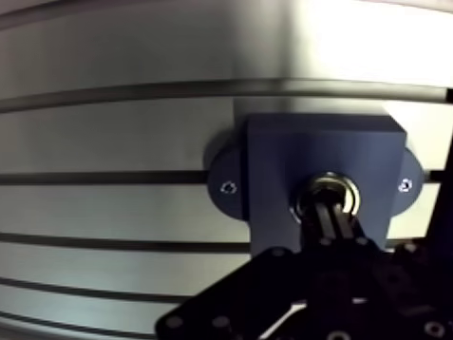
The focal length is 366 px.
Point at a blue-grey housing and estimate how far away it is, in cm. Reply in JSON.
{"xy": [270, 161], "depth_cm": 16.6}
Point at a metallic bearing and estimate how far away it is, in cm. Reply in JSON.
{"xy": [347, 187], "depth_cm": 17.0}
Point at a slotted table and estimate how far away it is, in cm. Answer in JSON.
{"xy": [99, 114], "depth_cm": 17.9}
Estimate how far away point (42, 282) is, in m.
0.243
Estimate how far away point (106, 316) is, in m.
0.260
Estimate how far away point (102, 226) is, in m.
0.215
